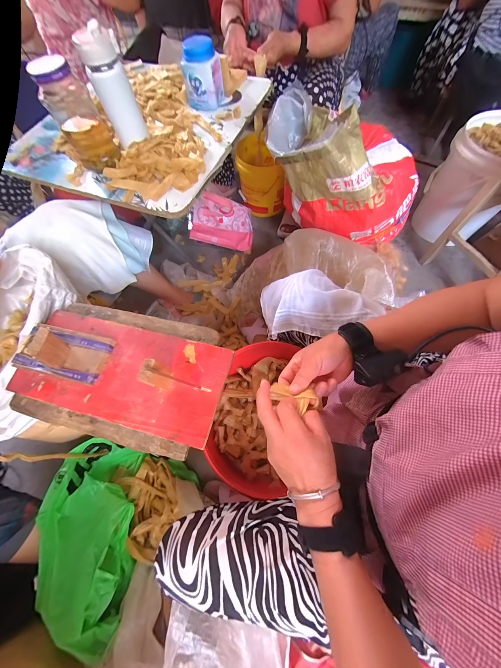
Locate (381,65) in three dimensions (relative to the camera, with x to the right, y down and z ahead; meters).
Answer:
(0.647, -1.325, 1.184)

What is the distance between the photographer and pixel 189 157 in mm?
565

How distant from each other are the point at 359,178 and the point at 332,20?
547mm

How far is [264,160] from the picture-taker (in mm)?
1051

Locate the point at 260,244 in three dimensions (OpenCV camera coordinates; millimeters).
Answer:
(45, -412, 1104)

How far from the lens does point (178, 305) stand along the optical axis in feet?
2.951

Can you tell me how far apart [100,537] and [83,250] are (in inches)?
27.64

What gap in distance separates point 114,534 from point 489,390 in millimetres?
825

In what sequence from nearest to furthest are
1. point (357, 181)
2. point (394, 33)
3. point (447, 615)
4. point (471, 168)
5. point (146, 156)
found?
point (447, 615), point (146, 156), point (357, 181), point (471, 168), point (394, 33)

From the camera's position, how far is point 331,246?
67.4 cm

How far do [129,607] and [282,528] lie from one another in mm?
478

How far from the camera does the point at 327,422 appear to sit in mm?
390

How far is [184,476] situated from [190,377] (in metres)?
0.469

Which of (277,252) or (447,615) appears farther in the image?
(277,252)

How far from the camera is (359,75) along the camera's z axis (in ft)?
4.080

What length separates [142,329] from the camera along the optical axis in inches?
18.10

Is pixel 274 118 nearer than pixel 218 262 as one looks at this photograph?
Yes

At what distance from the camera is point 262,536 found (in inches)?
13.34

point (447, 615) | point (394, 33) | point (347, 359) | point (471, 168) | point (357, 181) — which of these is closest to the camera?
point (447, 615)

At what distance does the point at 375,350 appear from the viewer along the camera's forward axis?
0.335 meters

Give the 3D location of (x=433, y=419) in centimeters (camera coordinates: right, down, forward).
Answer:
(18.2, 8.5, 23.9)

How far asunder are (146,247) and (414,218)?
1082 mm

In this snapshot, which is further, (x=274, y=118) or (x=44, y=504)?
(x=274, y=118)
